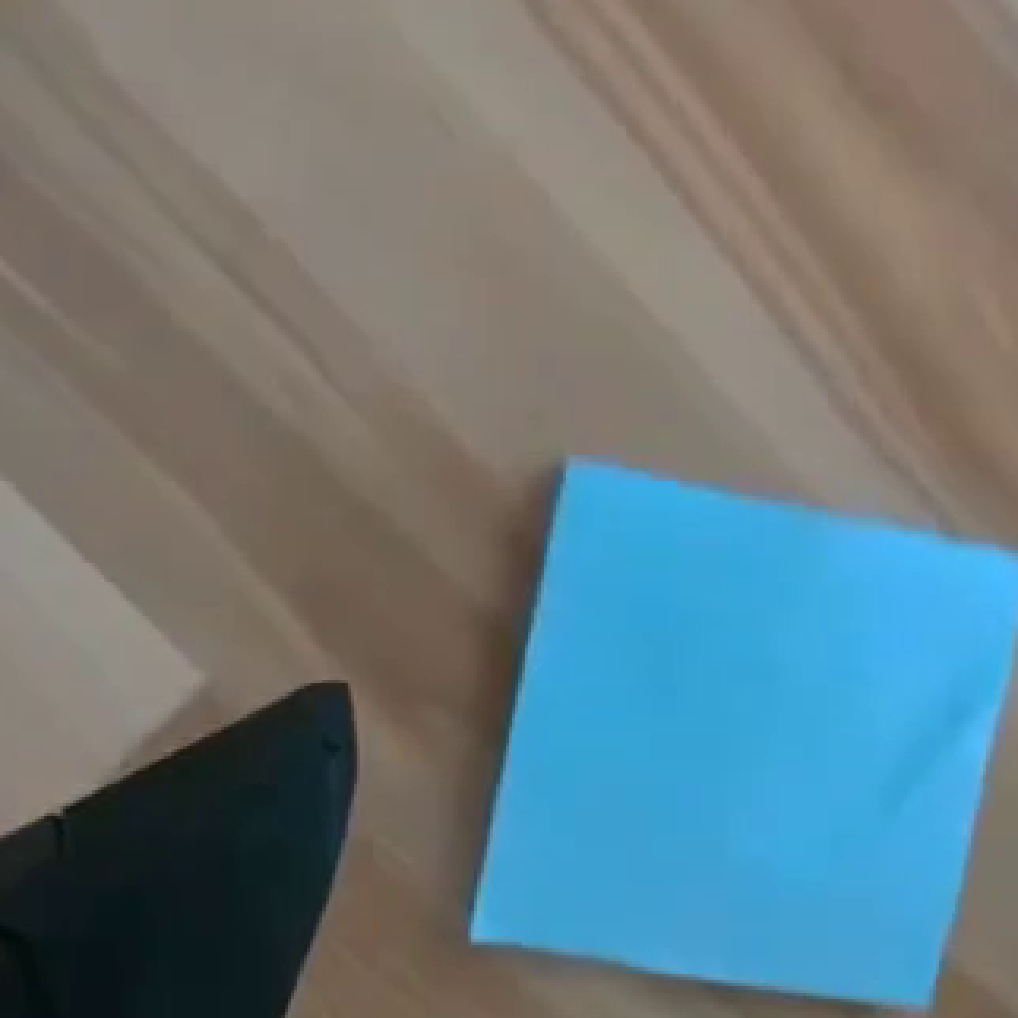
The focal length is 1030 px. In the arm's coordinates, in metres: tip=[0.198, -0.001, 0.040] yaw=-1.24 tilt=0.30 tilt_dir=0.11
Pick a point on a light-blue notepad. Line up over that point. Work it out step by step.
Light-blue notepad: pixel (754, 735)
Spot straight below the gripper: (688, 644)
Gap right in the image ≈ 0.011 m
Gap up in the image ≈ -0.015 m
Image right, in the arm's axes = (cos(yaw), sin(yaw)) = (cos(-1.24), sin(-1.24)) = (0.325, -0.946)
Image up, in the arm's axes = (-sin(yaw), cos(yaw)) = (0.946, 0.325)
Move = gap right · image right + gap up · image up = 0.011 · (0.325, -0.946) + (-0.015) · (0.946, 0.325) = (-0.011, -0.015) m
Target = tip + move = (0.198, -0.001) + (-0.011, -0.015) = (0.187, -0.016) m
Length of the move = √((-0.011)² + (-0.015)²) = 0.019 m
Lined up before moving (within 0.02 m)? 0.019 < 0.02, so yes
